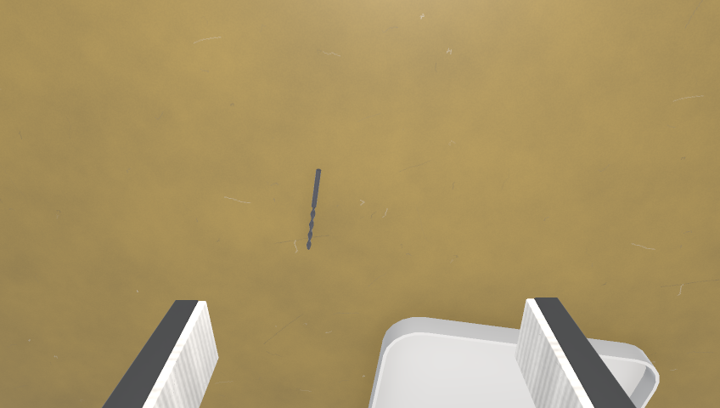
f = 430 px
sideways move needed to align with the drill bit in millimeters? Tell me briefly.
For the drill bit: 30 mm to the left.

The surface at (184, 246) sideways from the fingers: how far in millimeters? Tell me briefly.
117 mm to the left, approximately.

Is the surface at (599, 182) further left than the gripper is?
nope

